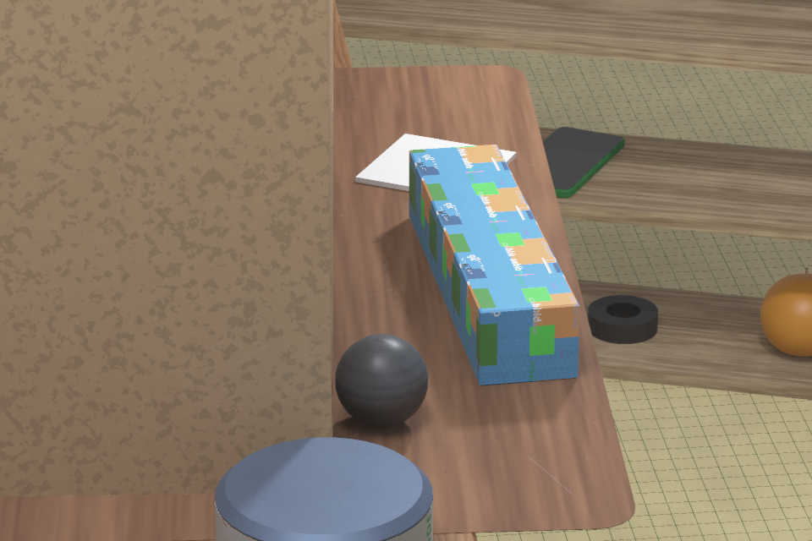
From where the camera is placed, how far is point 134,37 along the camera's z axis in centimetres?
111.4

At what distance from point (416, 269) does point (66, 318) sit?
0.893ft

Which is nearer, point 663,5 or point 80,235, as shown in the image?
point 80,235

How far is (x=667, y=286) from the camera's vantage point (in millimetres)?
2816

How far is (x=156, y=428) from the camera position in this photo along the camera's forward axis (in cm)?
118.6

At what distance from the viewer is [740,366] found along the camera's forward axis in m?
2.636

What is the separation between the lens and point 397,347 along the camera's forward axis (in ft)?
4.056

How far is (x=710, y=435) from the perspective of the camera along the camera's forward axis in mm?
2544

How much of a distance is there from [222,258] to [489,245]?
0.210 metres

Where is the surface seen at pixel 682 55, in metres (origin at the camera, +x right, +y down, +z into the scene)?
(0.236, -0.184, 2.496)

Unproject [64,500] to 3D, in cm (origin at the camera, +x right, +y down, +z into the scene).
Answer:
(-14.0, 9.4, 119.5)

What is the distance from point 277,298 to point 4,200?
11.5 cm

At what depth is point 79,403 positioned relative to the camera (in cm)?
118.1

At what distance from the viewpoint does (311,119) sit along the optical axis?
44.49 inches

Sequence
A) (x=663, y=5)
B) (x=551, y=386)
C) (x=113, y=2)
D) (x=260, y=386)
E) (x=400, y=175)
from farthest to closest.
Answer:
(x=663, y=5), (x=400, y=175), (x=551, y=386), (x=260, y=386), (x=113, y=2)

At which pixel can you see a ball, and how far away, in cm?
(381, 380), 122.8 cm

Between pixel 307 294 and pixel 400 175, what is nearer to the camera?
pixel 307 294

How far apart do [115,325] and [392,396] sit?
0.429 ft
